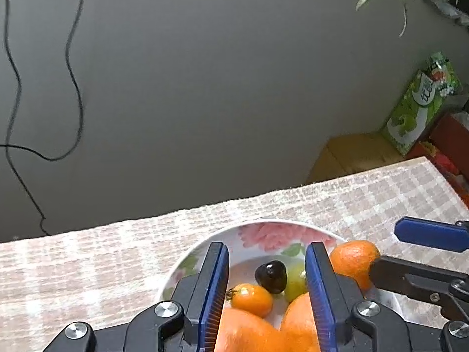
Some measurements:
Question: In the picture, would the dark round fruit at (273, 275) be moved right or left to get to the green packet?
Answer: Right.

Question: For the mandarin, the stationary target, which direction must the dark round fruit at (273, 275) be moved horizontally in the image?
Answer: Right.

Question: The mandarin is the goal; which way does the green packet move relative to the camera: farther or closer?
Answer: Closer.

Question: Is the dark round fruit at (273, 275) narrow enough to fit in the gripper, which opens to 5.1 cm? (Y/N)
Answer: Y.

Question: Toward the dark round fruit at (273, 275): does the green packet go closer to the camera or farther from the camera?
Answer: Closer.

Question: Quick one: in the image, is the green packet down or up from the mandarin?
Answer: Up.

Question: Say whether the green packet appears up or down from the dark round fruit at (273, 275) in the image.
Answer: Up.

